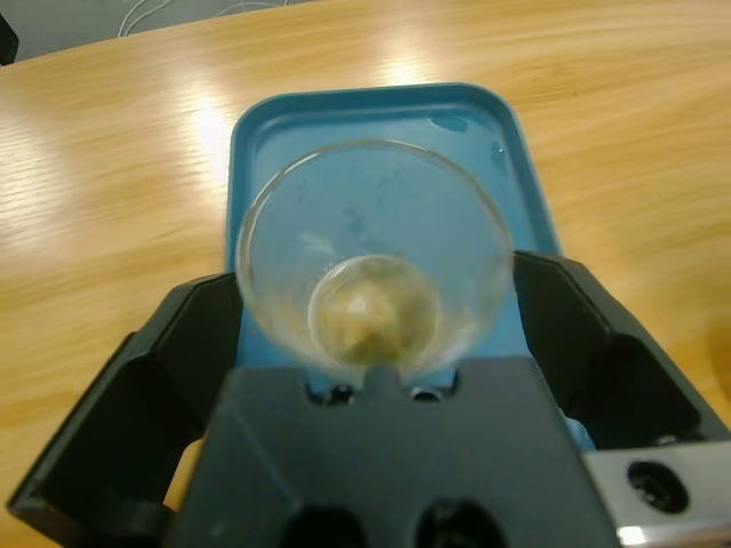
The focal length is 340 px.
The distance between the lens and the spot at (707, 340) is 169 millimetres.
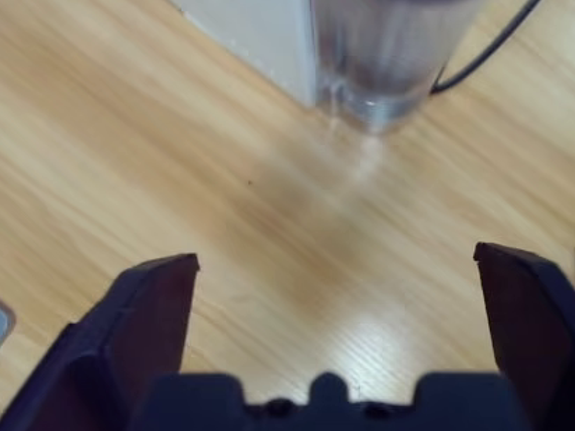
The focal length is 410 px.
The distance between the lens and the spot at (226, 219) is 333 millimetres.
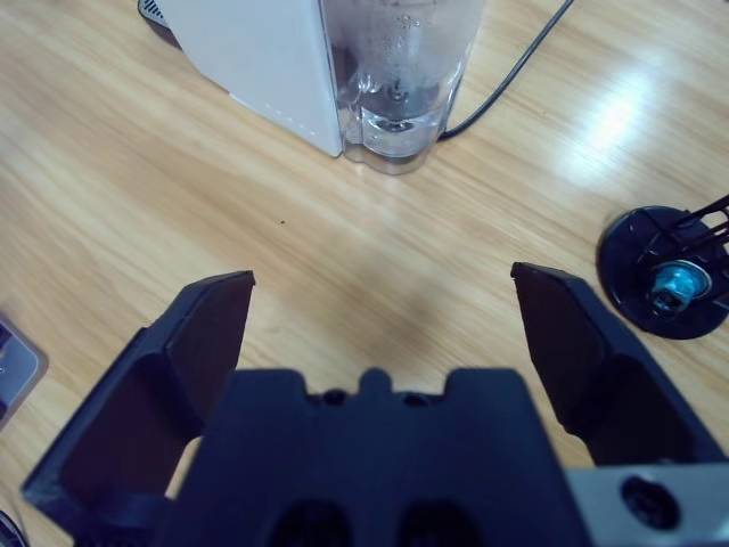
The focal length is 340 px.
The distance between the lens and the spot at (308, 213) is 287 millimetres.
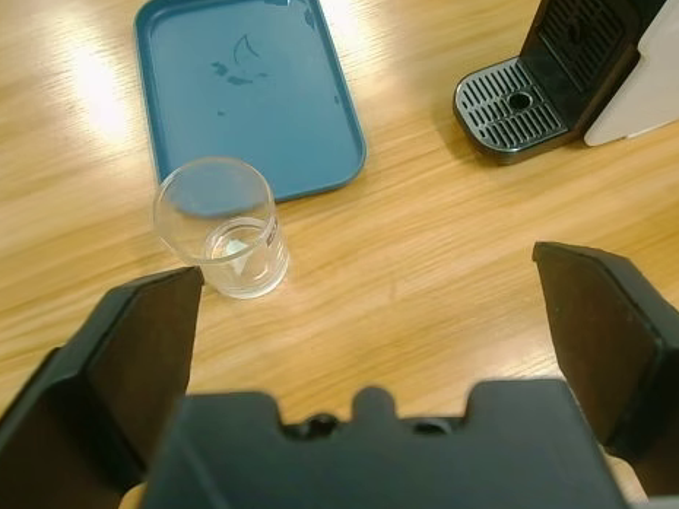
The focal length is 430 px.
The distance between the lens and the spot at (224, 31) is 436 millimetres.
